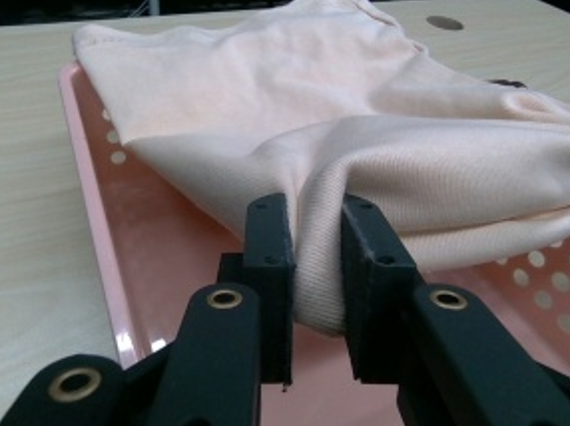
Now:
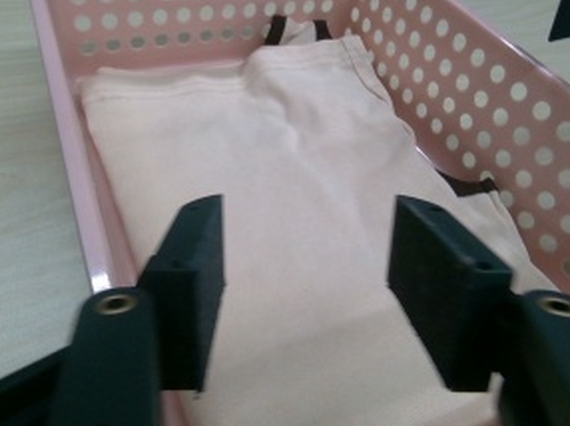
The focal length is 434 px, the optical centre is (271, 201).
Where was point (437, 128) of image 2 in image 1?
hidden
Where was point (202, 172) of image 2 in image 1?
hidden
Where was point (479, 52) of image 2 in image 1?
hidden
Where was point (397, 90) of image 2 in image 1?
hidden
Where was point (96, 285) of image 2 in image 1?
on the gripper
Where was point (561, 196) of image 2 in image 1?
out of view
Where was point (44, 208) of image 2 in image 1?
[79, 328]
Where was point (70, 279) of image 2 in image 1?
hidden
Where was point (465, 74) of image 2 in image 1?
hidden
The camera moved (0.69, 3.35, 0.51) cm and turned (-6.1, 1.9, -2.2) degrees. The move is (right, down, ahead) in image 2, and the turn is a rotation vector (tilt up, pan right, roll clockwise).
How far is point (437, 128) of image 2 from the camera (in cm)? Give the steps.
In image 1: hidden, so can't triangulate
Depth by eye ≈ 26.0 cm
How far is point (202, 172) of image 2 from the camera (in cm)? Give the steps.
In image 1: hidden, so can't triangulate
Depth by eye ≈ 23.3 cm
